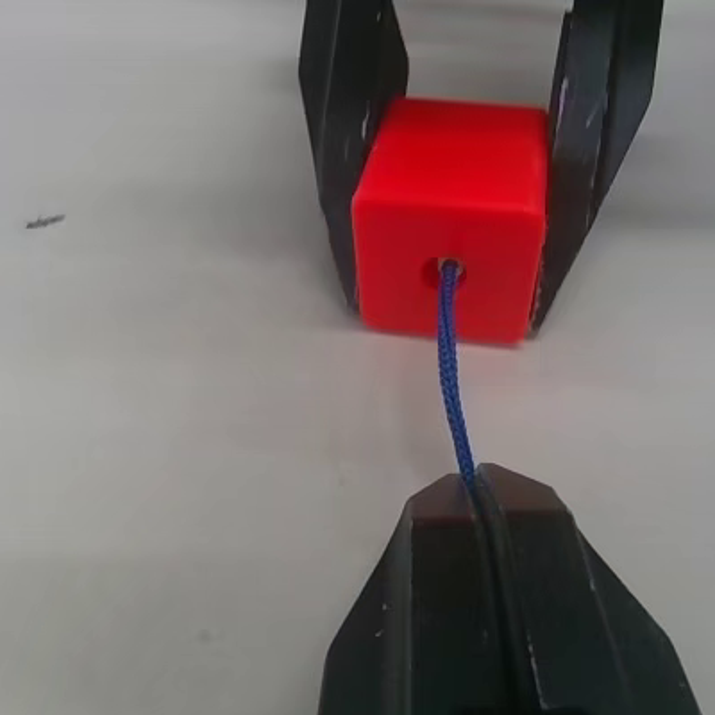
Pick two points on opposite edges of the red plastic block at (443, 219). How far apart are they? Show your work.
Actual size ≈ 3.0 cm
Opposite edges: (353, 212), (544, 227)
Size in the image = √((544 - 353)² + (227 - 212)²) = 192 px
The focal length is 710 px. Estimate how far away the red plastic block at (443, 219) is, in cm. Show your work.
Distance from the camera = focal length · actual size / size in the image = 710 · 3.0 / 192 = 11.1 cm
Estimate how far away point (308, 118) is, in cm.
12.6
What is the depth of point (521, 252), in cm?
11.4
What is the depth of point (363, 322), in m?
0.13
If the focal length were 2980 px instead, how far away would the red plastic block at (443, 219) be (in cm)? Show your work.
Distance from the camera = focal length · actual size / size in the image = 2980 · 3.0 / 192 = 46.6 cm
